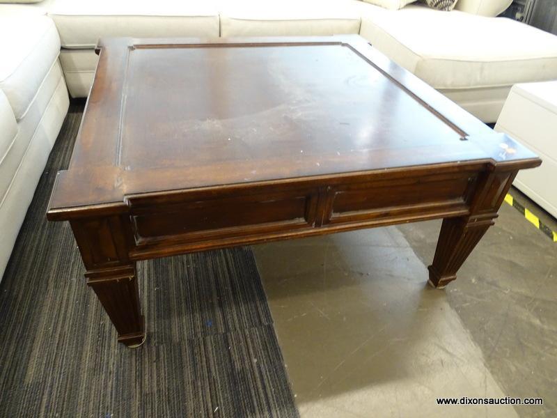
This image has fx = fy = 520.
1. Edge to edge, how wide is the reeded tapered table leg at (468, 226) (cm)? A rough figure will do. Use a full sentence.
Width-wise, the reeded tapered table leg at (468, 226) comes in at 12 cm.
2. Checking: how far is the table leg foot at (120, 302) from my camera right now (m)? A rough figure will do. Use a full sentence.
The table leg foot at (120, 302) has a depth from the camera of 1.36 m.
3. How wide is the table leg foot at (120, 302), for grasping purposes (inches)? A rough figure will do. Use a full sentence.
In reality, the table leg foot at (120, 302) is 4 in wide.
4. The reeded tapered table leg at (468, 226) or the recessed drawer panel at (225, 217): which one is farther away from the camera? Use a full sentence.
Between the reeded tapered table leg at (468, 226) and the recessed drawer panel at (225, 217), the object deeper in the scene is the reeded tapered table leg.
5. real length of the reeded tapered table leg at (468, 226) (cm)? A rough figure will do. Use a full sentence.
The longest visible dimension of the reeded tapered table leg at (468, 226) is 40 cm.
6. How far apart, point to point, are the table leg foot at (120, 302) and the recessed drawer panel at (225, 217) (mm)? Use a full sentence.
A straight line from the table leg foot at (120, 302) to the recessed drawer panel at (225, 217) would be 370 mm long.
